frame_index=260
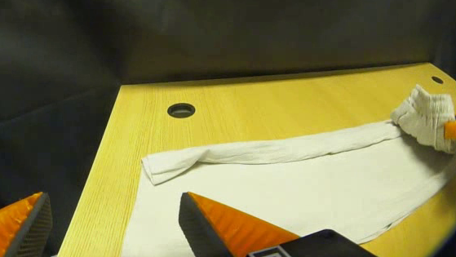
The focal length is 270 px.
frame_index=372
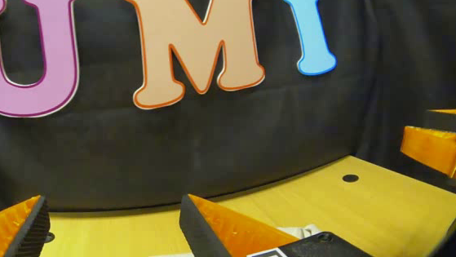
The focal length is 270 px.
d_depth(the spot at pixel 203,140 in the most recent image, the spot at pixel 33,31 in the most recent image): 25.8 cm.
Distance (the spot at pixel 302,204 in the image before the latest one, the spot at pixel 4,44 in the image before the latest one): 57.3 cm.
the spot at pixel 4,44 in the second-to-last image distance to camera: 32.7 cm.
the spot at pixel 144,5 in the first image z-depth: 42.8 cm.
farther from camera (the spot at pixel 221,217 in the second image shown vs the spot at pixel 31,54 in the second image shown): The spot at pixel 31,54 in the second image shown.
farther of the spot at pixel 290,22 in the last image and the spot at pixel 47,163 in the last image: The spot at pixel 290,22 in the last image.
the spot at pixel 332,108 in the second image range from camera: 78.5 cm.
